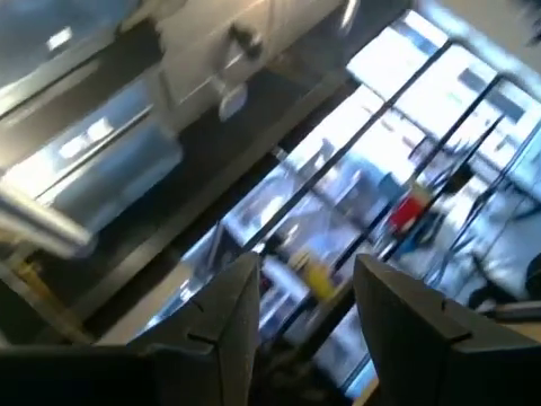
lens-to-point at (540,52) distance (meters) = 3.00
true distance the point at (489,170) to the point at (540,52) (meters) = 1.06
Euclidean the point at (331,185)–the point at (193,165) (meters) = 1.19
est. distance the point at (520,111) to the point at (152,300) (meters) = 3.50
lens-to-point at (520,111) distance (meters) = 3.20
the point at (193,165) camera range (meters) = 3.13
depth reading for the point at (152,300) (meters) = 2.79
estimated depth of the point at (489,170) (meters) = 3.09
